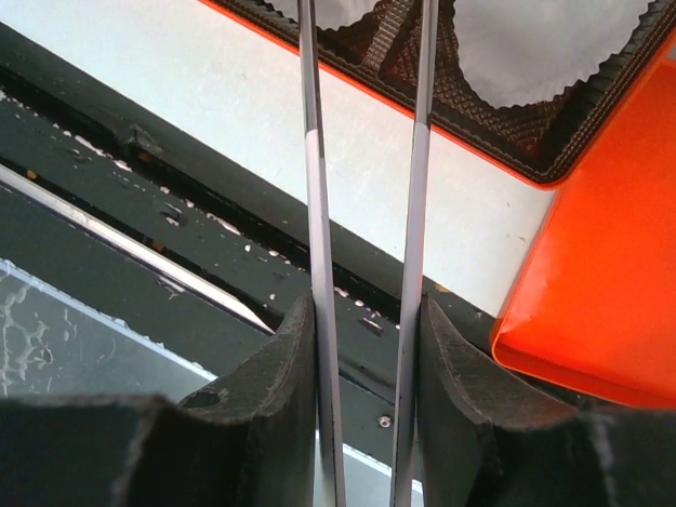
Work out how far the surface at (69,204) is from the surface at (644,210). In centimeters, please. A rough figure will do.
37 centimeters
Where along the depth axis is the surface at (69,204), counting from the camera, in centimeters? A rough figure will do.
33 centimeters
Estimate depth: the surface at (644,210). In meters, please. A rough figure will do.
0.26 meters
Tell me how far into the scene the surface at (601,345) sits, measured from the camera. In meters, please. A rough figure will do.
0.30 meters
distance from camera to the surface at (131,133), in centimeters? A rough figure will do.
31 centimeters
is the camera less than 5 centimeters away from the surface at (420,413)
no
